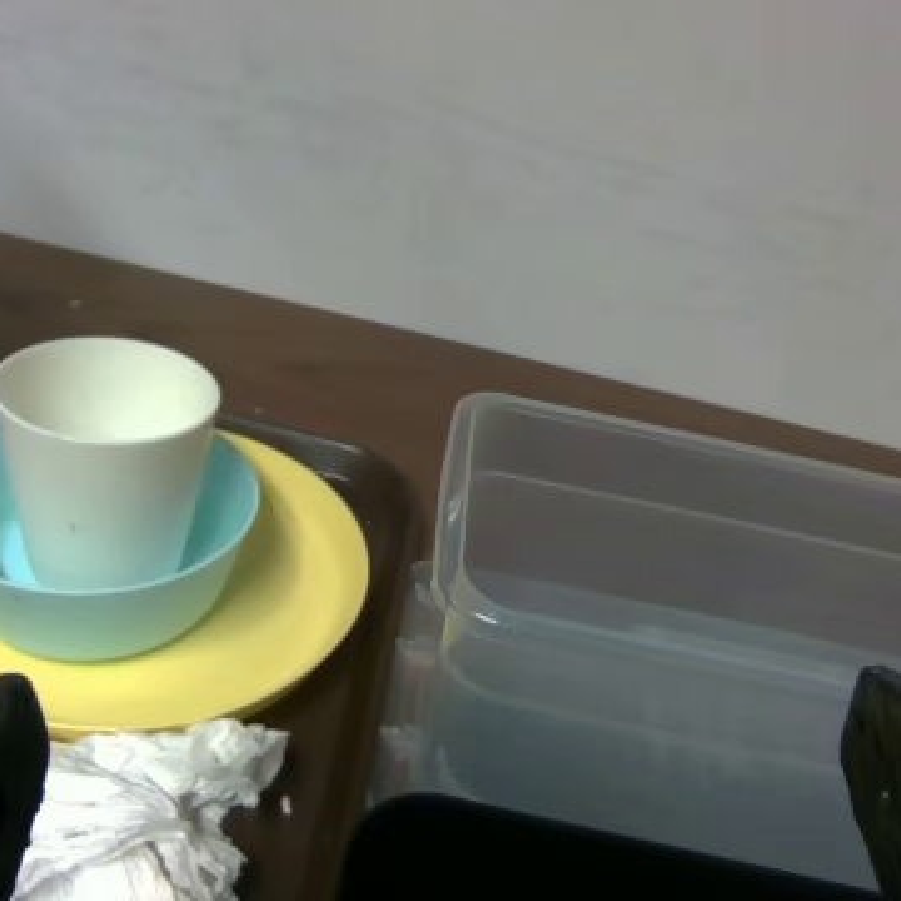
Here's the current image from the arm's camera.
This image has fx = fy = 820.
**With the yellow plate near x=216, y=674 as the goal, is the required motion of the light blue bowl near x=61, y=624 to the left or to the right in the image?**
Right.

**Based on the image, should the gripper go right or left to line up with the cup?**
Left.

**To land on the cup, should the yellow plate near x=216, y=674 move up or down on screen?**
Up.

